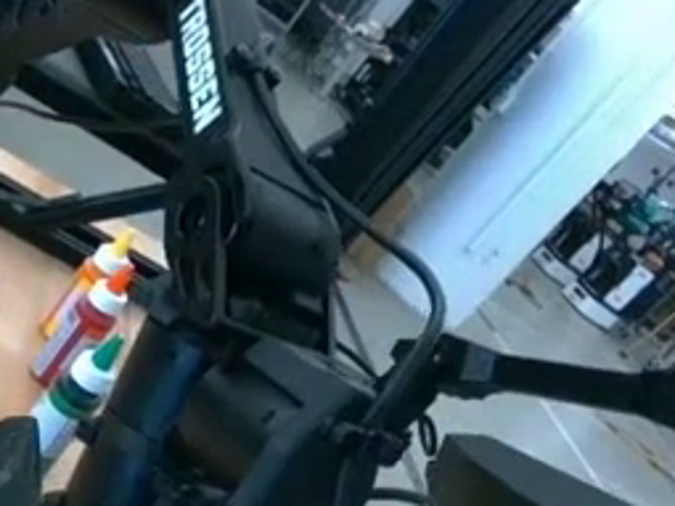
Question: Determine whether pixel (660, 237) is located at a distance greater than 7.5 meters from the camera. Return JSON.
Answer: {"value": false}

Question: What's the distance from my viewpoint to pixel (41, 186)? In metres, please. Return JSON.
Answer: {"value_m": 0.85}

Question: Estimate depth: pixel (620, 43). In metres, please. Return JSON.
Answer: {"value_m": 3.79}

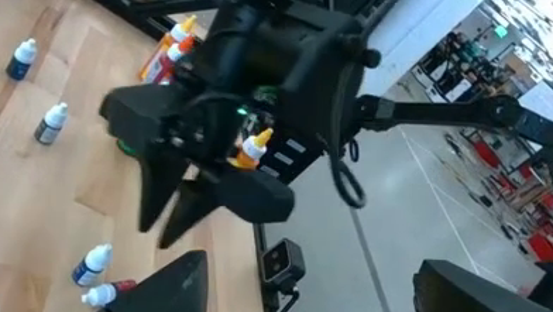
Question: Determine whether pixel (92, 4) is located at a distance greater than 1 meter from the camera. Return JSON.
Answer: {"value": false}

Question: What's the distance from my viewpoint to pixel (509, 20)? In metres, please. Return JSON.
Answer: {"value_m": 4.67}

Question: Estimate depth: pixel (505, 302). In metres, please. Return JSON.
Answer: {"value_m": 0.08}

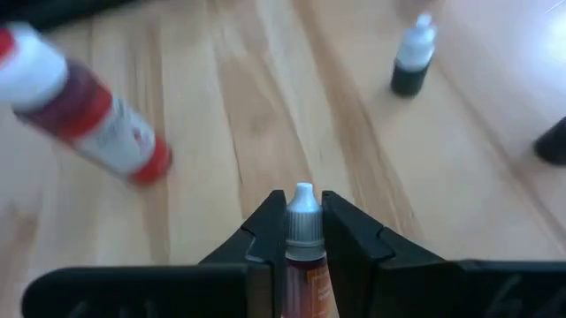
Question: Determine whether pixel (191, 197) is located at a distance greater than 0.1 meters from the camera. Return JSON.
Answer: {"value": true}

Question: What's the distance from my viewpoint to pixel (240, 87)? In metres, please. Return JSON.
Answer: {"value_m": 0.21}

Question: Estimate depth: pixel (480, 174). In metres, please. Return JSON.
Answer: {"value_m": 0.15}

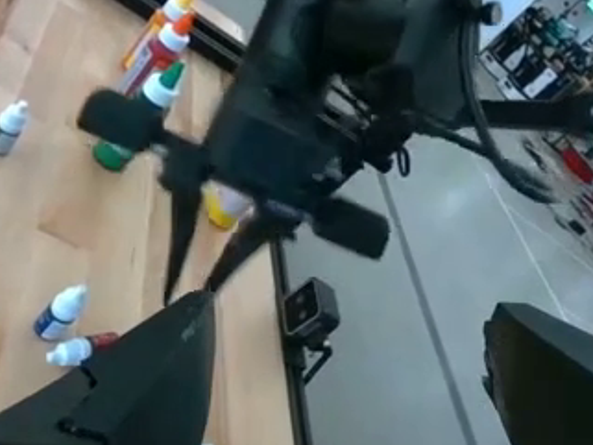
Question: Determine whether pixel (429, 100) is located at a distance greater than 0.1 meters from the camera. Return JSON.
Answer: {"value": true}

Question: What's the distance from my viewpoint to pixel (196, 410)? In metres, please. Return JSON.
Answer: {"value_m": 0.09}

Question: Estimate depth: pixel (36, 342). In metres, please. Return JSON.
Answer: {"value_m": 0.37}

